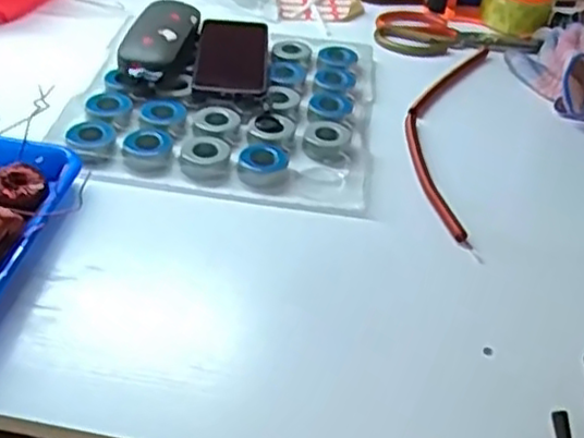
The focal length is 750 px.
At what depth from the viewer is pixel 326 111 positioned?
2.494ft

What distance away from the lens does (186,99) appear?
2.468 ft

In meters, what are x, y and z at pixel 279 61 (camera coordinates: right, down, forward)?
(-0.014, -0.172, 0.825)

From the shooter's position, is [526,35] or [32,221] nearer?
[32,221]

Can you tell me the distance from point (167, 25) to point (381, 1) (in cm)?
34.9

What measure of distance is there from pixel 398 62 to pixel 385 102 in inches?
3.74

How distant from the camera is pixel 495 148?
0.758 metres

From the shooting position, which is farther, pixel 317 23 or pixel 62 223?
pixel 317 23

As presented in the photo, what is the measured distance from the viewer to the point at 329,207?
671 mm

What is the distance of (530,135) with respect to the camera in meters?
0.784

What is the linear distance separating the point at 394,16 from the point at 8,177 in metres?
0.564

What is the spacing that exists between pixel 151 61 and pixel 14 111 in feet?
0.490

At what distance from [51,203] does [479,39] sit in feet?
1.887

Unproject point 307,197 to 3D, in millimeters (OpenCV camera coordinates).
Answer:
(14, -19, 677)

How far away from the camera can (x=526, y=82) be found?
2.802 ft

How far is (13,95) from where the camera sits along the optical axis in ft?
2.151

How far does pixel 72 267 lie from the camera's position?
0.608 m

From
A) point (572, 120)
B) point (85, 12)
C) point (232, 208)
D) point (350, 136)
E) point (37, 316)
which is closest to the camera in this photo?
point (37, 316)

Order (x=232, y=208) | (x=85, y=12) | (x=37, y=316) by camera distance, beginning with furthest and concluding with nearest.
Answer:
(x=85, y=12) → (x=232, y=208) → (x=37, y=316)

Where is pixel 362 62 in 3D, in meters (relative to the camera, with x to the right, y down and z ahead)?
(0.078, -0.175, 0.847)

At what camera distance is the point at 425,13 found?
98.1 centimetres

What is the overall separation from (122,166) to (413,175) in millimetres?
266

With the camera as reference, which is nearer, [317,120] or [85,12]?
[317,120]
